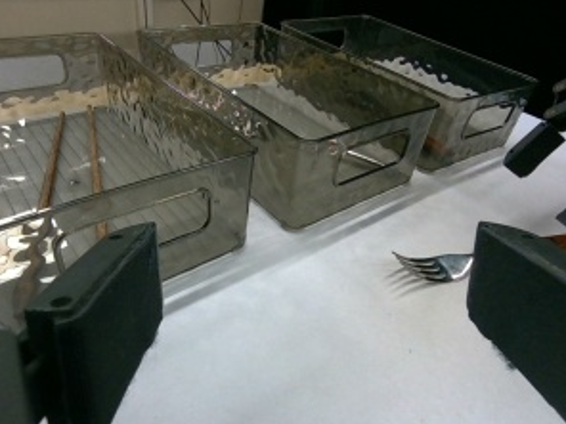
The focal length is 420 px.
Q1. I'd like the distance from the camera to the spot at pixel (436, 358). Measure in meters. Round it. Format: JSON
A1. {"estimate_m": 0.23}

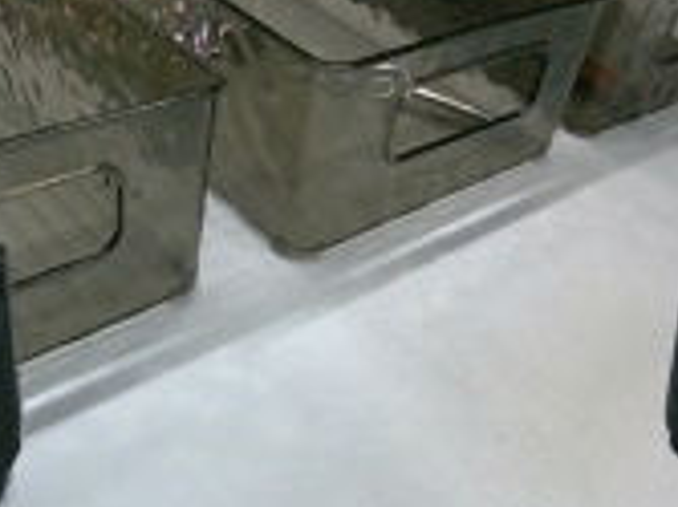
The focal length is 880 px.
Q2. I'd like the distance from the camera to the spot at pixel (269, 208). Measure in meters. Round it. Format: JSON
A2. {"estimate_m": 0.30}

